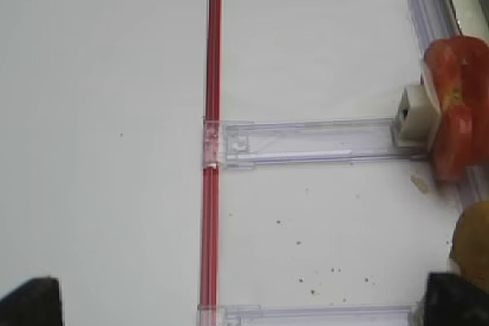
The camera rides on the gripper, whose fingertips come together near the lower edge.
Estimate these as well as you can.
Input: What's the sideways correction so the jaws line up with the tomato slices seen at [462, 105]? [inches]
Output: Right 4.8 in
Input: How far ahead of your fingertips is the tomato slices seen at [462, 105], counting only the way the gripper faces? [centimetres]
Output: ~20.5 cm
